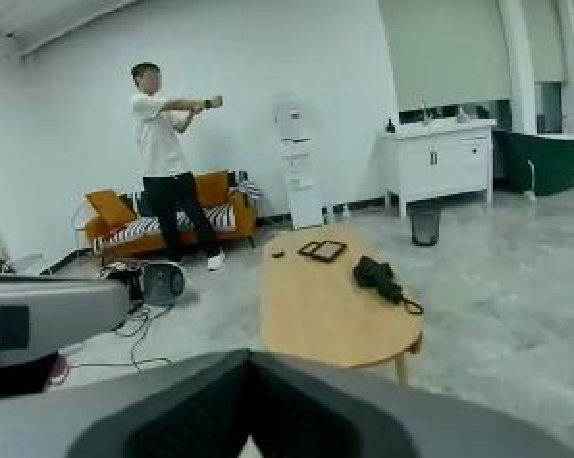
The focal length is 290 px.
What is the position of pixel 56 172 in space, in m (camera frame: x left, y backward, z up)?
(2.677, -2.772, 0.659)

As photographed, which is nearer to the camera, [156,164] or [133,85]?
[156,164]

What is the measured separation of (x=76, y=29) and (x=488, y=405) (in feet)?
14.10

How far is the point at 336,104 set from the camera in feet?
8.70

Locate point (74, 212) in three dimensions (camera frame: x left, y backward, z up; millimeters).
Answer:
(2532, -2955, 185)

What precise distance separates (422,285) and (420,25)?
8.569 ft

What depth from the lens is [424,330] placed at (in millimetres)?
1299

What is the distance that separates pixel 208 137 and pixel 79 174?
1603mm

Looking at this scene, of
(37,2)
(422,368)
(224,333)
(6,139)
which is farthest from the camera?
(6,139)

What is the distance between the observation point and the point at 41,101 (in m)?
2.49

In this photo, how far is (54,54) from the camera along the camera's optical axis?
2.34 meters

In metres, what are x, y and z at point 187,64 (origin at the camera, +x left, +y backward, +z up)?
(0.935, -2.474, 1.597)

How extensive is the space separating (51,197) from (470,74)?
4.90m

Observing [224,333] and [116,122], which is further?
[116,122]

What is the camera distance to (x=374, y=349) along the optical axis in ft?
2.40

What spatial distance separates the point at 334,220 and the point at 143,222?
1.83 metres

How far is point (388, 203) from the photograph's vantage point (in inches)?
114.55

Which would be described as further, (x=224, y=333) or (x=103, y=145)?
(x=103, y=145)

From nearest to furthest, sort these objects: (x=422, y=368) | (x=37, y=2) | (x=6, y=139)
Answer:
(x=422, y=368) → (x=37, y=2) → (x=6, y=139)

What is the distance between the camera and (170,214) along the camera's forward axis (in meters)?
2.17

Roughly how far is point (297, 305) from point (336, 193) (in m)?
2.12

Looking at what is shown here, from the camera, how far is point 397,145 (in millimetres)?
2355

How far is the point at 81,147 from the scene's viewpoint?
2693 mm
